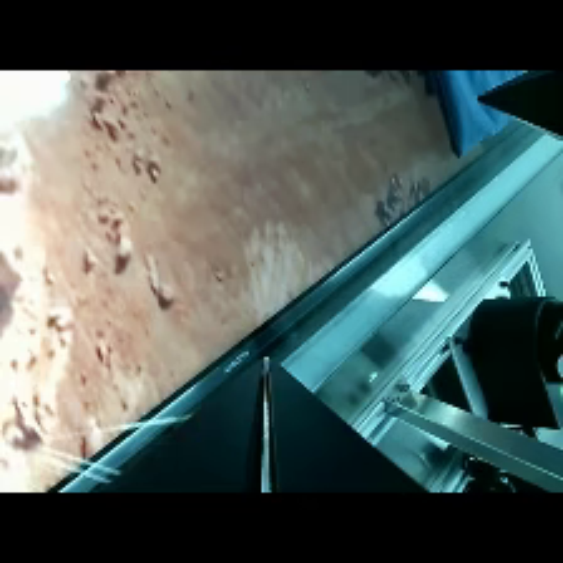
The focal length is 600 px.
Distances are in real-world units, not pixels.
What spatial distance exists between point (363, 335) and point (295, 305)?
79 millimetres

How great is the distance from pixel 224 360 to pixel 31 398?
0.154 m

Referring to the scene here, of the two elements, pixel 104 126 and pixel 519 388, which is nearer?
pixel 104 126

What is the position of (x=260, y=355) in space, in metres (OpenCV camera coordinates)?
(-0.002, 0.052, 0.490)

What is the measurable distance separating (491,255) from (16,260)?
1.927 ft

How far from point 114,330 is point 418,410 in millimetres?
273

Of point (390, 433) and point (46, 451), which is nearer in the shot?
point (46, 451)

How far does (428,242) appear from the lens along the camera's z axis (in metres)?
0.650

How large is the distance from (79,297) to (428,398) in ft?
1.056

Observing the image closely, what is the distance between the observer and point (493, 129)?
2.311 feet

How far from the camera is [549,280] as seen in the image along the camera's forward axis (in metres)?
0.856

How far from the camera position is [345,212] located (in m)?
0.575

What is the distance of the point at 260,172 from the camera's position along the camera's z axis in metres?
0.494

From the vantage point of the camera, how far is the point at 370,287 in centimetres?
57.7

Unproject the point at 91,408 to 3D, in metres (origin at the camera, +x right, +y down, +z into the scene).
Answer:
(-0.108, 0.075, 0.383)

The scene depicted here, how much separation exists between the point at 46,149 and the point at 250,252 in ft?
0.588

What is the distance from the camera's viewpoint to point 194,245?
44.7cm

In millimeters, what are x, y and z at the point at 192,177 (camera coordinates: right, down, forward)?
(-52, -84, 445)

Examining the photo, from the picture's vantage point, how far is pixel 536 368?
1.999 ft

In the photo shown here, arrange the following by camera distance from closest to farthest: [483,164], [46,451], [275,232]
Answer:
[46,451] < [275,232] < [483,164]

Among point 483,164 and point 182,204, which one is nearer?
point 182,204

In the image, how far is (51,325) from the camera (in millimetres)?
368

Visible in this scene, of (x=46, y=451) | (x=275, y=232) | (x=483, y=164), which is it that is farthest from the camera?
(x=483, y=164)
